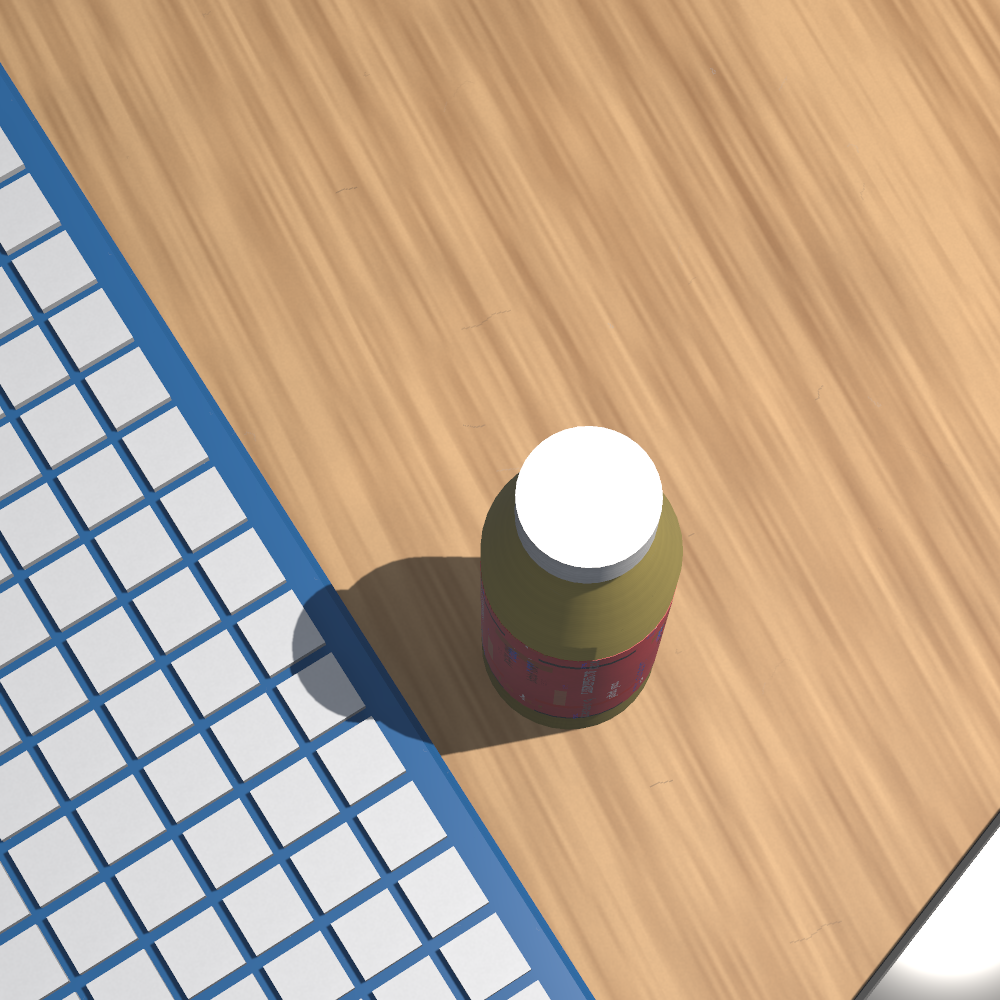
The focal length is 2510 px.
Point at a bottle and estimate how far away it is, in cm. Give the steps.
Position in the image: (577, 578)
Edge pixels: (480, 578), (678, 578)
Size in pixels = 678 - 480 = 198 px
Physical size ≈ 4.3 cm
Distance = focal length · physical size / size in pixels = 2510 · 4.3 / 198 = 54.5 cm
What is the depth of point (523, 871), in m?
0.626
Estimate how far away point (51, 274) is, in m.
0.651
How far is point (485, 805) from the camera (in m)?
0.630
